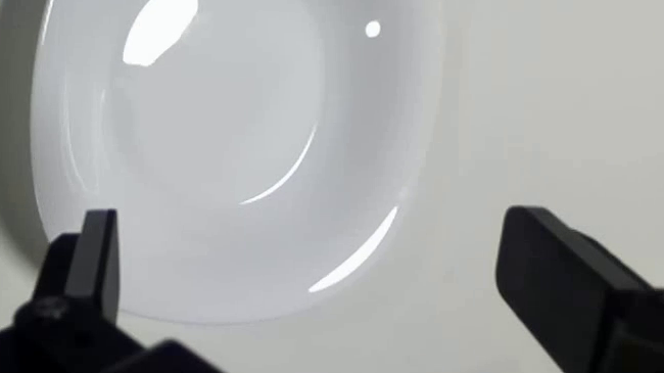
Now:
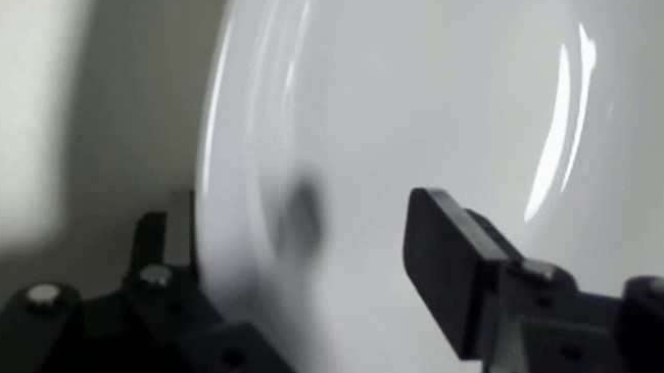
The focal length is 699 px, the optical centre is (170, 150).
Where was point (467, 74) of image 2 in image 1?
[246, 61]
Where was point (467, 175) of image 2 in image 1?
[266, 114]
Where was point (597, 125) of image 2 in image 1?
[350, 56]
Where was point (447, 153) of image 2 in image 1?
[248, 107]
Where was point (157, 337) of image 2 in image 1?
on the gripper
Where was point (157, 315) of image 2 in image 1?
on the gripper
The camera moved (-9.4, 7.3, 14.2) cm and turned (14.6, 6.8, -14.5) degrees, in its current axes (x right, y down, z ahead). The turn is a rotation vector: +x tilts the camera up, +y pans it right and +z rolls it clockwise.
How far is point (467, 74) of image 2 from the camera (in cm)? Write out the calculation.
Same point in image 1: (246, 61)
Lens distortion: small
With the camera's turn undone = (246, 61) rotated by (-14.6, -6.8, 14.5) degrees = (160, 250)
Disparity in x = 160 − 467 = -307 px
Pixels from centre = 160 − 170 = -10 px
Depth = (focal length × move right − pixels from centre × move ahead) ÷ disparity = (699 × (-9.4) − (-10) × 14.2) ÷ (-307) = (-6570.6 − (-142)) ÷ (-307) = -6428.6 ÷ (-307) = 20.9 cm
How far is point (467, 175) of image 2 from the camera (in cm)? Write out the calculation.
Same point in image 1: (266, 114)
Lens distortion: small
With the camera's turn undone = (266, 114) rotated by (-14.6, -6.8, 14.5) degrees = (167, 307)
Disparity in x = 167 − 467 = -300 px
Pixels from centre = 167 − 170 = -3 px
Depth = (focal length × move right − pixels from centre × move ahead) ÷ disparity = (699 × (-9.4) − (-3) × 14.2) ÷ (-300) = (-6570.6 − (-42.6)) ÷ (-300) = -6528 ÷ (-300) = 21.8 cm
